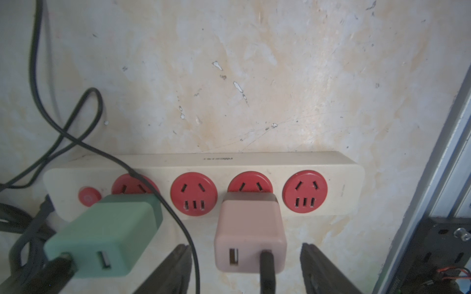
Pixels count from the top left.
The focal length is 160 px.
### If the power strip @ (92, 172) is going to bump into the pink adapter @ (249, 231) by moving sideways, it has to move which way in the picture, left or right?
right

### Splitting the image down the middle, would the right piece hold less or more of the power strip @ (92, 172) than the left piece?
less

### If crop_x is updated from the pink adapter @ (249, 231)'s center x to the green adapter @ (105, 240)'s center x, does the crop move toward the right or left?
left

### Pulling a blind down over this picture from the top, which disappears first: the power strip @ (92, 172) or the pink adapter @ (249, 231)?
the power strip

